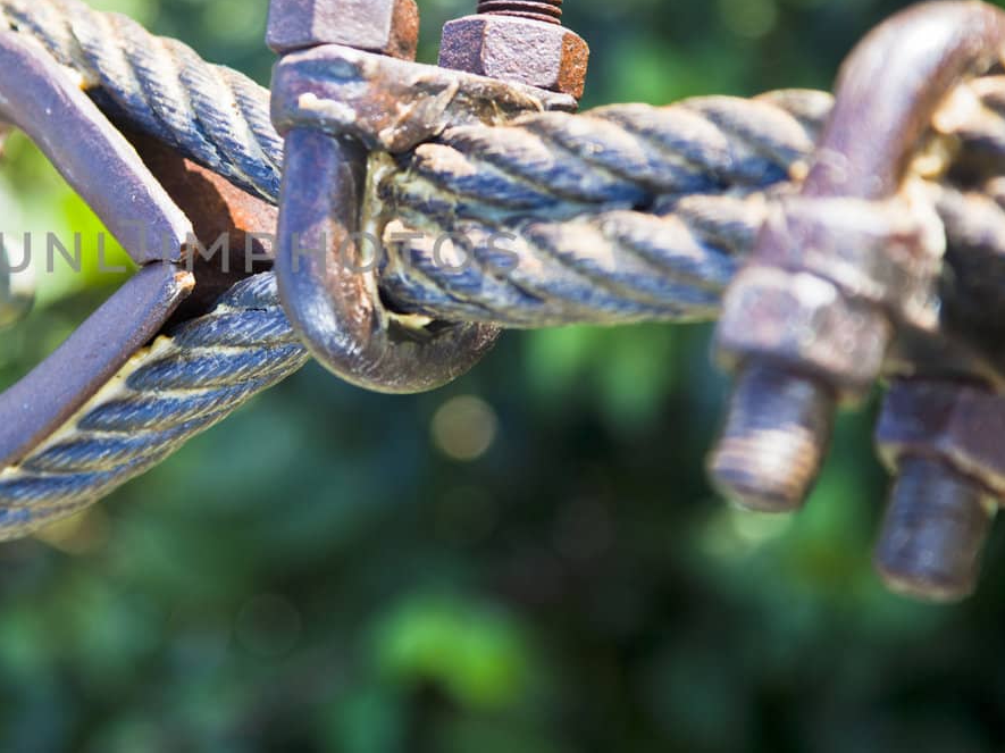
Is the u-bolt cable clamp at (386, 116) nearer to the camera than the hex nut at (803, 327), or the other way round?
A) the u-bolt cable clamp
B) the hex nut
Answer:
B)
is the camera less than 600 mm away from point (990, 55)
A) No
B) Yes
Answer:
B)
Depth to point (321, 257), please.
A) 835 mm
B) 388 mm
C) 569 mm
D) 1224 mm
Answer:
B)
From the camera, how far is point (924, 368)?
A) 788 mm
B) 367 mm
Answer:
B)
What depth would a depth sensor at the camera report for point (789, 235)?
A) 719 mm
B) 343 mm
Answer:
B)
